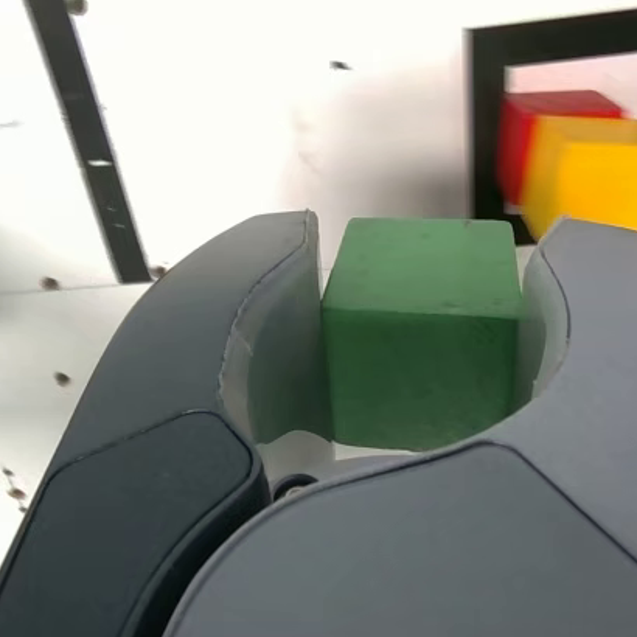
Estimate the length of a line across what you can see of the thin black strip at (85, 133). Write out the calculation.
True size ≈ 1.9 cm
Endpoints: (69, 139), (105, 128)
Apparent size = √((105 - 69)² + (139 - 128)²) = 38 px
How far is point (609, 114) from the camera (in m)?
0.236
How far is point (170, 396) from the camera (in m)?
0.079
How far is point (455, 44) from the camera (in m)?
0.263
